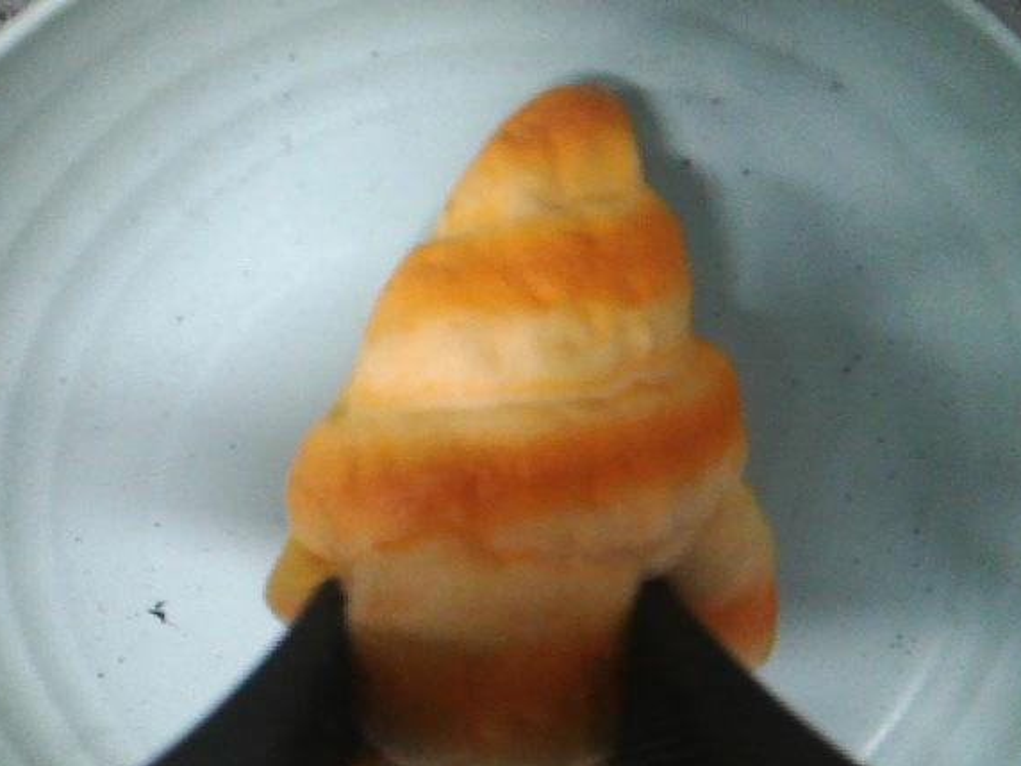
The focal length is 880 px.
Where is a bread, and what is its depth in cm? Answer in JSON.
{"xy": [527, 450], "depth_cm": 10.9}
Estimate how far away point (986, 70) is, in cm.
11.9
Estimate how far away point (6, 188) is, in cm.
11.5
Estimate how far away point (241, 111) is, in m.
0.12
